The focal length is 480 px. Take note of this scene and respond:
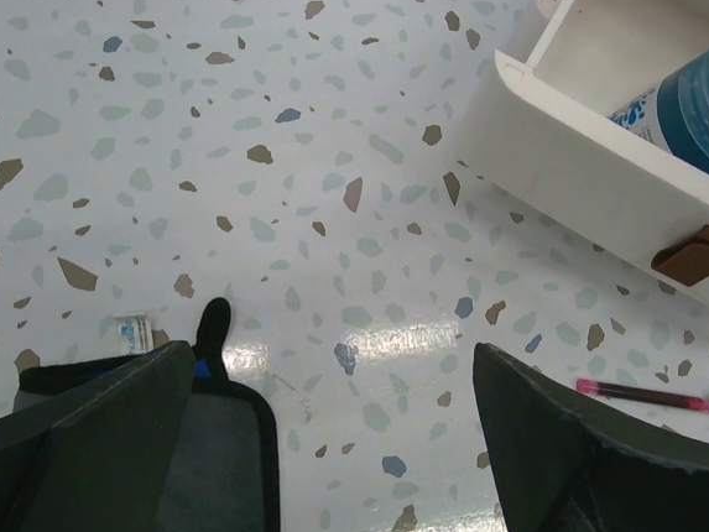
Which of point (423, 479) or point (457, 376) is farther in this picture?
point (457, 376)

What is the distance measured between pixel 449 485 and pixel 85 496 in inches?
10.01

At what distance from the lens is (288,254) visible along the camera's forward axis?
0.332m

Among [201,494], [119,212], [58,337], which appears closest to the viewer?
[201,494]

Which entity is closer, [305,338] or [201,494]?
[201,494]

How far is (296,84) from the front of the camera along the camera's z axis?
372 millimetres

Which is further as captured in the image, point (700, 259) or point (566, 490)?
point (700, 259)

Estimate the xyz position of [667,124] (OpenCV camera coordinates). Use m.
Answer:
(0.150, -0.068, 0.229)

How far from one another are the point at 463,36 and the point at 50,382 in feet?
1.282

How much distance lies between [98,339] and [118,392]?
232 millimetres

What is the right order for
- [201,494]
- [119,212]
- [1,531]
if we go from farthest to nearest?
[119,212] > [201,494] > [1,531]

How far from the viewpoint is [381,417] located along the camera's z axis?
306mm

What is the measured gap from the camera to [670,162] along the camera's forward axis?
0.210 m

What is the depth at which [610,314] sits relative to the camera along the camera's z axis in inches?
13.44

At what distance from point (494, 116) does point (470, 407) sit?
0.184 m

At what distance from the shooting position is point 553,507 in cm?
8.9

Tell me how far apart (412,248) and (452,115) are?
11.6 centimetres

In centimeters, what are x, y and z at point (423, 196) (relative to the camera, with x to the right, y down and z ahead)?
(5.1, -5.1, 35.5)

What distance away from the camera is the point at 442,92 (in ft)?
1.255

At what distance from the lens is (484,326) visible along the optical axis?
0.330 meters

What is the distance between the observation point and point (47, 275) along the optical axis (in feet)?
1.024

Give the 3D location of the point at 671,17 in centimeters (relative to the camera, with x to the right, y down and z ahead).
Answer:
(20.4, -16.0, 30.9)
